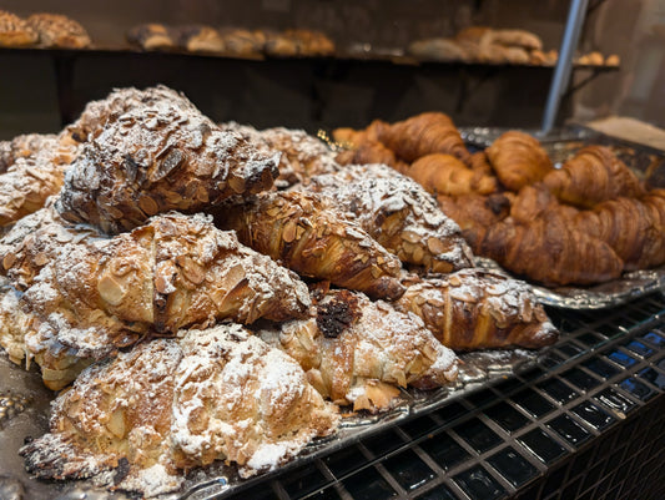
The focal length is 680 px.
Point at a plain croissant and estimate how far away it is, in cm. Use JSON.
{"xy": [593, 178], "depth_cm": 73.8}
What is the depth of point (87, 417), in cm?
43.7
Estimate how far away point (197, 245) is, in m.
0.460
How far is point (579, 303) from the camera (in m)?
0.615
